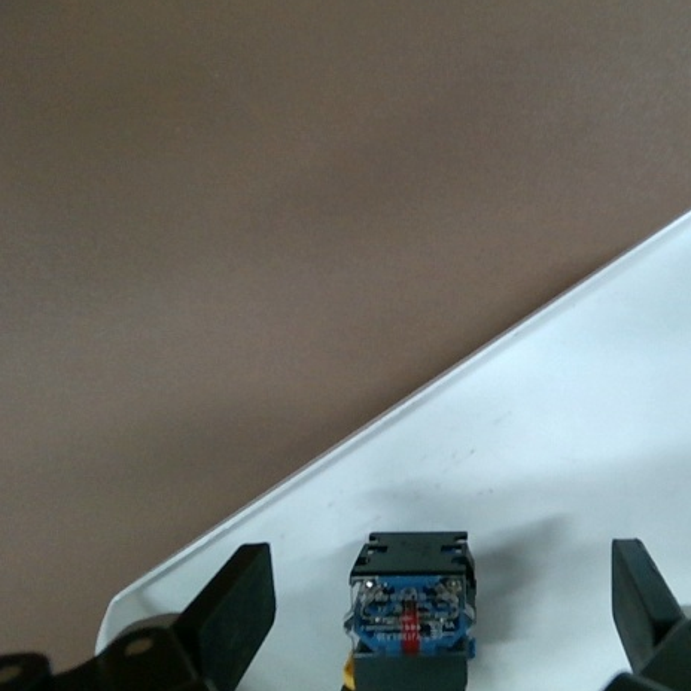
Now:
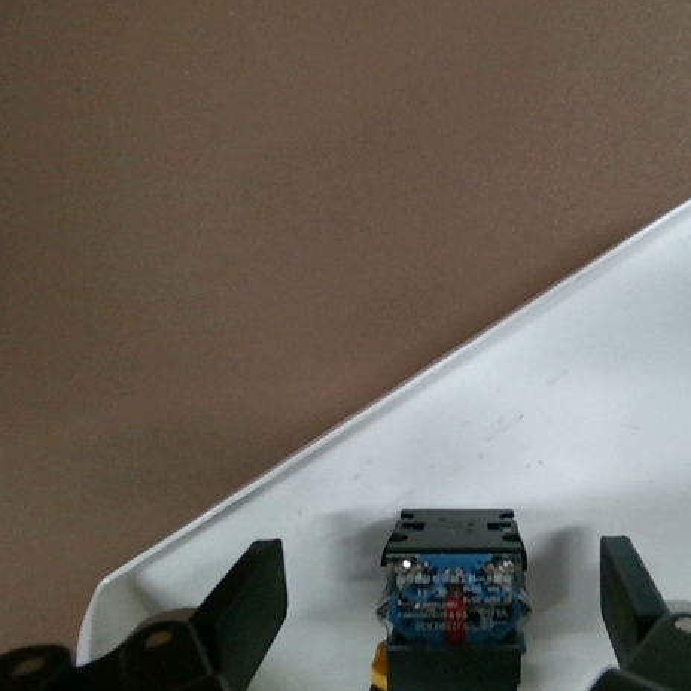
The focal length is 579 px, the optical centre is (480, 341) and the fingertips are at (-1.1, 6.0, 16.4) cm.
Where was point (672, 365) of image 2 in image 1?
[603, 404]
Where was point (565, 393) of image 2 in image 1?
[510, 431]
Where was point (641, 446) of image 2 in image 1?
[577, 475]
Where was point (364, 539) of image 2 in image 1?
[337, 560]
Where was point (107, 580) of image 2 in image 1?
[119, 596]
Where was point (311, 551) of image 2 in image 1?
[292, 570]
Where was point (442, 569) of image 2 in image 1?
[398, 588]
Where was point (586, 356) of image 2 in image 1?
[527, 398]
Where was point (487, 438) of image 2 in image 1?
[443, 470]
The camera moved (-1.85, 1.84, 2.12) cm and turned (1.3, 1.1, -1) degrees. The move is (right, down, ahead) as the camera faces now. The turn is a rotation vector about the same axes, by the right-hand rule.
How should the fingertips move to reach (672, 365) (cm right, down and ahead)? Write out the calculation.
Match in image 1: (603, 404)
Lens distortion: small
Corrected for the turn = (603, 404) rotated by (-1.3, -1.1, 1) degrees = (591, 419)
Shift in x = 591 - 672 = -81 px
Pixels from centre = 591 - 480 = 111 px
Depth = (focal length × move right - pixels from centre × move ahead) / shift = (579 × (-1.85) - 111 × 2.12) / (-81) = (-1071.15 - 235.32) / (-81) = -1306.47 / (-81) = 16.1 cm
Right of the camera = (x - centre x) × depth / focal length = (672 - 480) × 16.1 / 579 = 5.3 cm
Down from the camera = (y - centre y) × depth / focal length = (365 - 341) × 16.1 / 579 = 0.7 cm
Offset = (right, down, depth) - fingertips = (5.3, 0.7, 16.1) - (-1.1, 6.0, 16.4) = (6.4, -5.3, -0.3) cm
Is that point where the fingertips would close? no
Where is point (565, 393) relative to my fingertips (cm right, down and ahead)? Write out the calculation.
Match in image 1: (510, 431)
Lens distortion: small
Corrected for the turn = (510, 431) rotated by (-1.3, -1.1, 1) degrees = (497, 445)
Shift in x = 497 - 565 = -68 px
Pixels from centre = 497 - 480 = 17 px
Depth = (focal length × move right - pixels from centre × move ahead) / shift = (579 × (-1.85) - 17 × 2.12) / (-68) = (-1071.15 - 36.04) / (-68) = -1107.19 / (-68) = 16.3 cm
Right of the camera = (x - centre x) × depth / focal length = (565 - 480) × 16.3 / 579 = 2.4 cm
Down from the camera = (y - centre y) × depth / focal length = (393 - 341) × 16.3 / 579 = 1.5 cm
Offset = (right, down, depth) - fingertips = (2.4, 1.5, 16.3) - (-1.1, 6.0, 16.4) = (3.5, -4.5, -0.1) cm
Is that point where the fingertips would close? no
